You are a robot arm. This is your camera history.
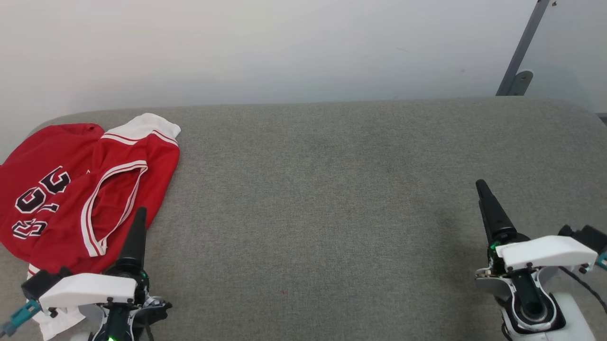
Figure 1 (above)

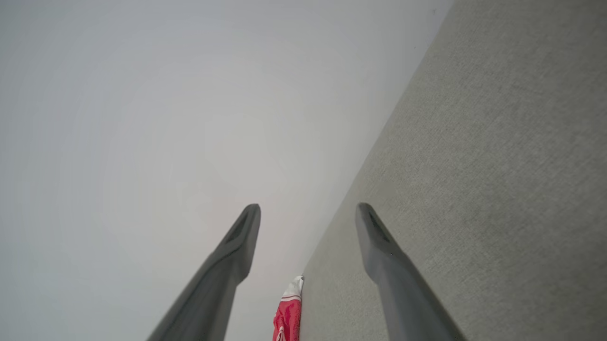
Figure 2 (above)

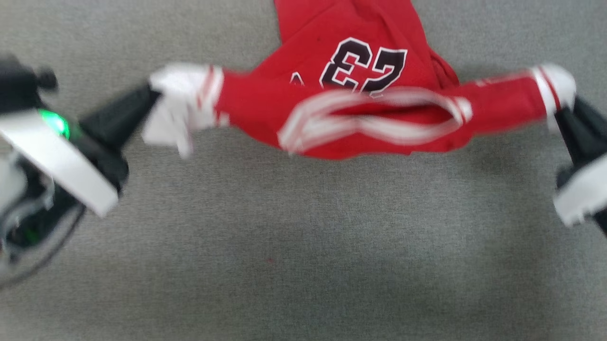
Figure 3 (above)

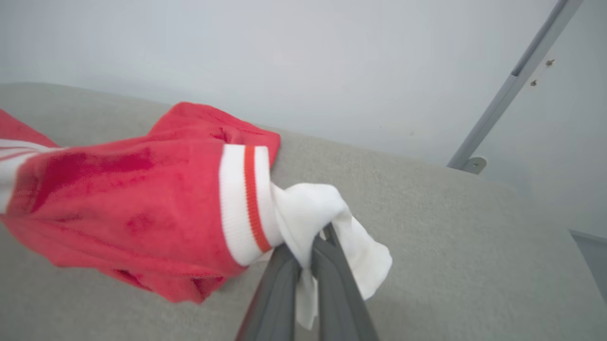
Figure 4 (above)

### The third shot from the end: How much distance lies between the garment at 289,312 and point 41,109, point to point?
It comes to 28.5in.

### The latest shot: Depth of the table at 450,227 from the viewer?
Estimated at 10.7in.

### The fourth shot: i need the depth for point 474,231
Its depth is about 10.8in.

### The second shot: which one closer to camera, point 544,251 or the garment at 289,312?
Going with point 544,251.

